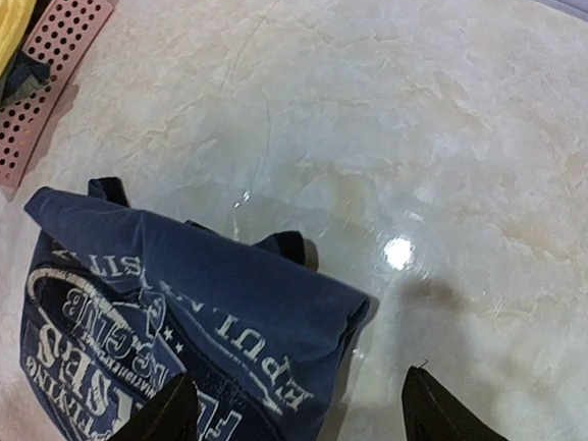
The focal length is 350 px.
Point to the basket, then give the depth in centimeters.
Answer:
[68, 33], 31.6 centimeters

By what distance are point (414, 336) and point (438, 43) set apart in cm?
19.5

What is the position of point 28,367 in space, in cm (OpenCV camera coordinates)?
(-23.6, 13.2, 22.7)

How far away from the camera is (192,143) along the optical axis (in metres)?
0.259

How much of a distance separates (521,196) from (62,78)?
0.481 m

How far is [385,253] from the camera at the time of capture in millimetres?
198

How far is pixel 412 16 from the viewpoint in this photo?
21.8cm

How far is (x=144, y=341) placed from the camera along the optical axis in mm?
221

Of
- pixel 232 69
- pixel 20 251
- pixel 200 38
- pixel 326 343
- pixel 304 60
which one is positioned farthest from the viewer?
pixel 20 251

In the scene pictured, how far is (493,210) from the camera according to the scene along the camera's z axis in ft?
0.592

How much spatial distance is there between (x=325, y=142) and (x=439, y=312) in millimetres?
127

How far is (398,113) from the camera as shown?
0.687 ft

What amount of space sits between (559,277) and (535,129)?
0.303ft

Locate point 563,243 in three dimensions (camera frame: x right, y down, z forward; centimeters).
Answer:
(15.8, 1.5, 16.2)

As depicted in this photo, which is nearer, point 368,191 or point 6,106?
point 368,191

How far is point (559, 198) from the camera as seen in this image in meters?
0.167

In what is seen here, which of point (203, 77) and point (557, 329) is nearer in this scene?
point (557, 329)

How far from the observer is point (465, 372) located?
0.169 meters
